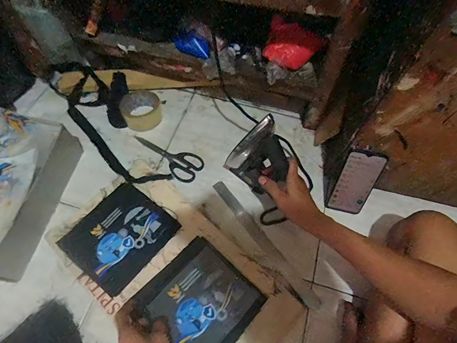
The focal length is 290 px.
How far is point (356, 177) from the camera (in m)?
0.583
